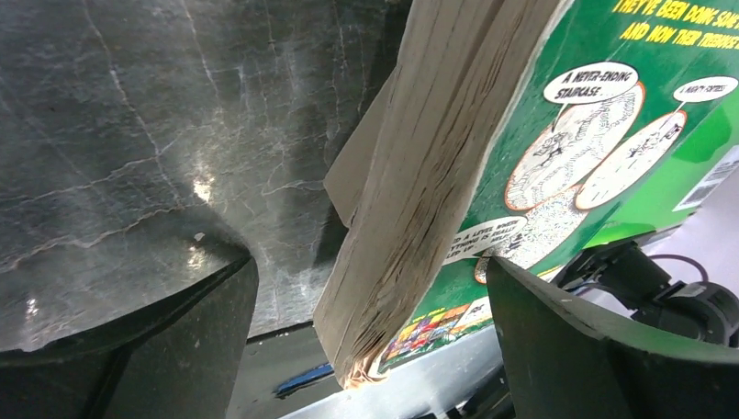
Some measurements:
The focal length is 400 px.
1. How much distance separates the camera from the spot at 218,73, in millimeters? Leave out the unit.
97
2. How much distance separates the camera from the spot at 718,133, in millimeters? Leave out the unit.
270
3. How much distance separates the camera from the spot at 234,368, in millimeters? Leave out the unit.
124
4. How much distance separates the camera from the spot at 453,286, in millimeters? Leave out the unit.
143
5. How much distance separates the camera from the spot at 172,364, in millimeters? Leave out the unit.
86
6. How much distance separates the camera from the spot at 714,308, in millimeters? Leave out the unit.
402
